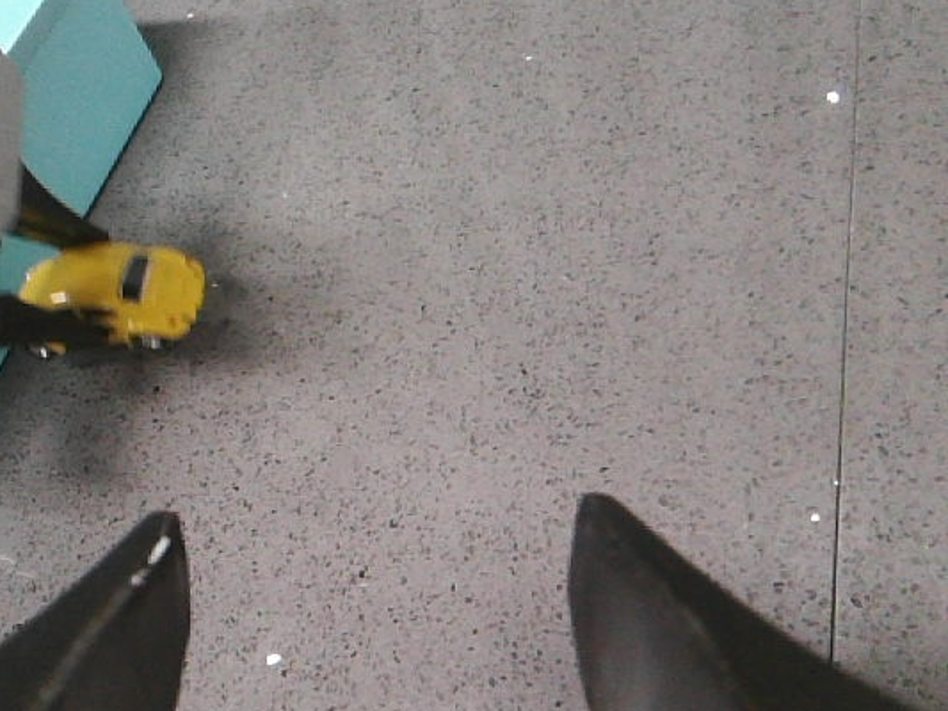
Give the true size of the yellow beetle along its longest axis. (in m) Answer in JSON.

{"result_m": 0.082}

